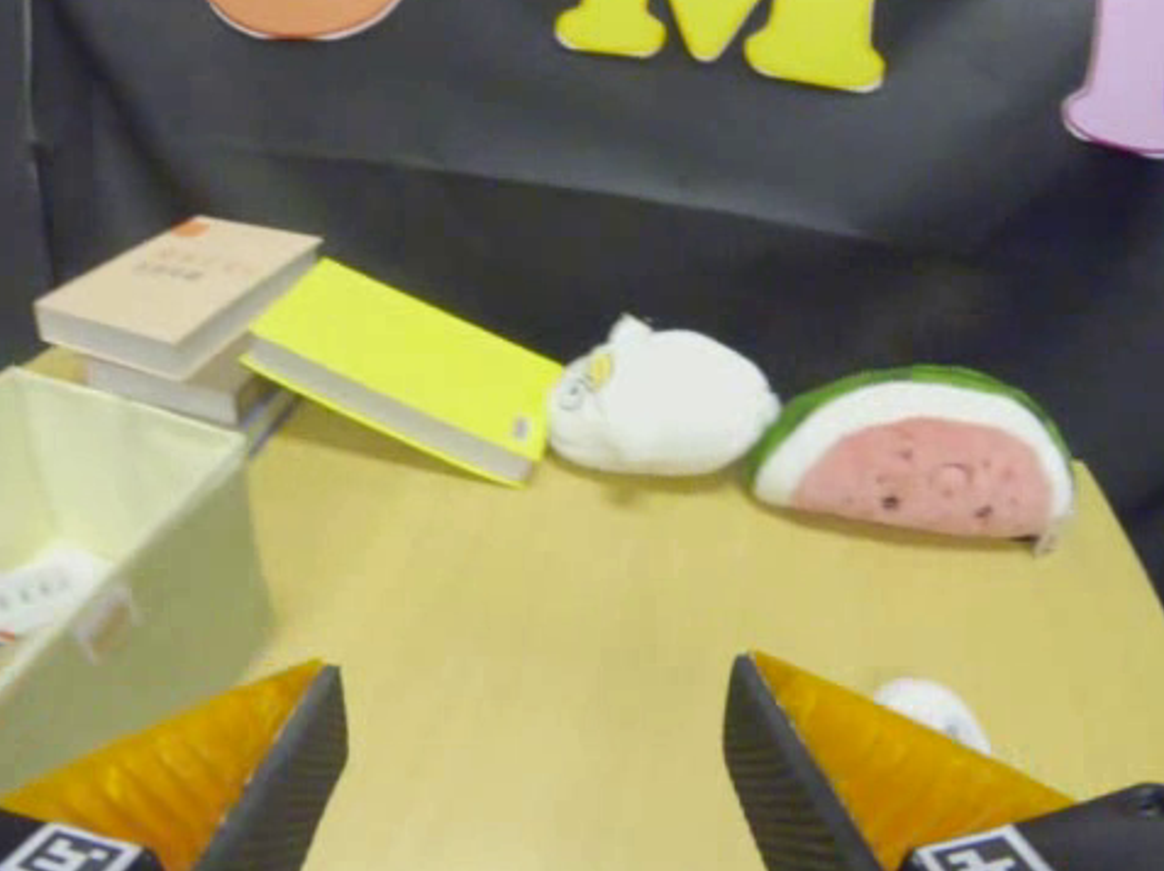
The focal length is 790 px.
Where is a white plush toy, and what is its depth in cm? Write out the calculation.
Location: (662, 398)
Endpoints: (558, 381), (764, 430)
Size in the image = sqrt((764 - 558)^2 + (430 - 381)^2) = 212 px
True size: about 18.5 cm
Distance from the camera = focal length * true size / size in the image = 790 * 18.5 / 212 = 68.9 cm
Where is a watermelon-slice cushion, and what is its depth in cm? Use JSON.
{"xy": [921, 452], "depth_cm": 59.5}
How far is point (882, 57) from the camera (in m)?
0.736
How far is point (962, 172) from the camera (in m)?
0.773
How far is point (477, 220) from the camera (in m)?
0.908
